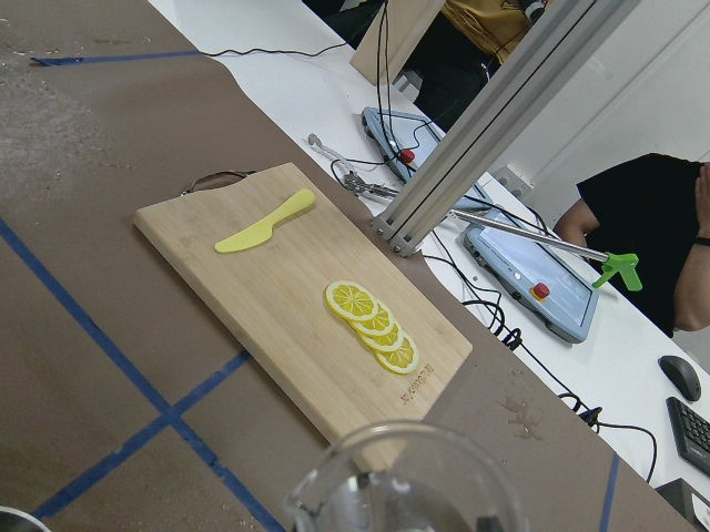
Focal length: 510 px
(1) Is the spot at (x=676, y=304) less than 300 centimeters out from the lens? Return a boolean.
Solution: true
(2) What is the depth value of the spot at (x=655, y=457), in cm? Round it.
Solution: roughly 89 centimeters
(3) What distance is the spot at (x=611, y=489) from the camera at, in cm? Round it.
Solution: roughly 61 centimeters
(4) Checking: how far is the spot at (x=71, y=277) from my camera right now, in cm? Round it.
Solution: roughly 42 centimeters
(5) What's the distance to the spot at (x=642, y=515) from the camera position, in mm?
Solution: roughly 611 millimeters
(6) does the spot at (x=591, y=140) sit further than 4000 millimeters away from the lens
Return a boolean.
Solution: false
